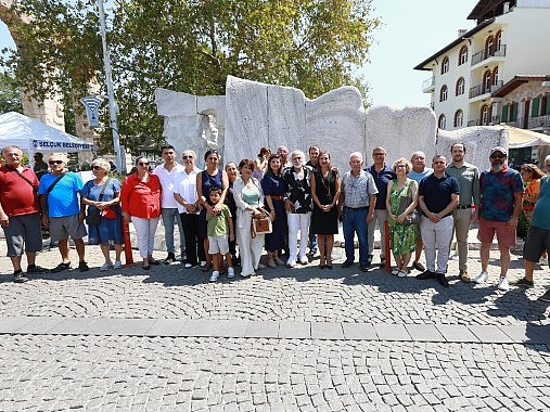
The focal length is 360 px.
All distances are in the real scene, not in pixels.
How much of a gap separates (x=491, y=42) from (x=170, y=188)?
34661 millimetres

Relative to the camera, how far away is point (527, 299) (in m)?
4.24

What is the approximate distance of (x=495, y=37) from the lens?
29700 millimetres

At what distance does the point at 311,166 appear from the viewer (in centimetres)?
561

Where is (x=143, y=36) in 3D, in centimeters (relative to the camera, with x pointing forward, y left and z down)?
(1299, 457, -594)

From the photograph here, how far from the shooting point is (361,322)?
12.3 ft

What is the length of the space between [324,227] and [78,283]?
3.57 metres

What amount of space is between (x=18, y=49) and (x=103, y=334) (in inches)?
705

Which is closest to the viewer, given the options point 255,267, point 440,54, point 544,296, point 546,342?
point 546,342

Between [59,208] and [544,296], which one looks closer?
[544,296]

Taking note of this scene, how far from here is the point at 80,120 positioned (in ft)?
75.6

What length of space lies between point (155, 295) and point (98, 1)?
11.7m

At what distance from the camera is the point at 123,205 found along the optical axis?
568 cm

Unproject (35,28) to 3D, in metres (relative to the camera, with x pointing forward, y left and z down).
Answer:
(13.53, 8.55, -6.35)

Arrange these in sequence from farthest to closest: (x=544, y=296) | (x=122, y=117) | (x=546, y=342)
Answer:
(x=122, y=117) → (x=544, y=296) → (x=546, y=342)

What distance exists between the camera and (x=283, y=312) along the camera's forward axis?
4052mm

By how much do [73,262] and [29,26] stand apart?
37.7 ft

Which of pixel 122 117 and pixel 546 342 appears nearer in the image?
pixel 546 342

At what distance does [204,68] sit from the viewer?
13.3m

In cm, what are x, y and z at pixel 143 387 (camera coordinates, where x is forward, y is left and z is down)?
(281, 99, 138)

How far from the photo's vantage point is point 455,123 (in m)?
35.8

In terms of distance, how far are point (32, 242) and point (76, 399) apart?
3.64m

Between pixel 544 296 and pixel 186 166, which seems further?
pixel 186 166
